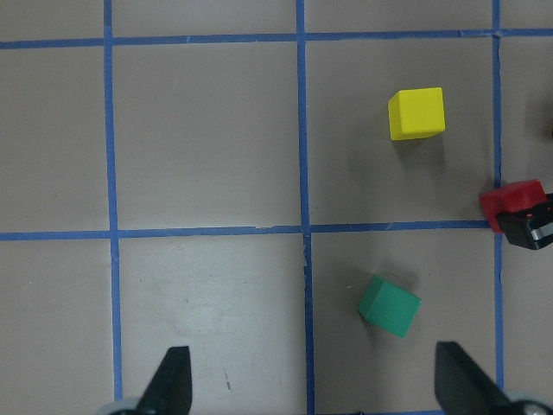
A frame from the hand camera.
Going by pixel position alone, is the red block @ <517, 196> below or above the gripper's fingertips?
Above
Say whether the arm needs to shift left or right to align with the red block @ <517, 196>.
Right
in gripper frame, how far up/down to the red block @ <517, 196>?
Up: 4.1 centimeters
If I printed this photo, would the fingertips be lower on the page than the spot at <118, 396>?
No
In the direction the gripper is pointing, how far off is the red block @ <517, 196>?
29.1 centimeters
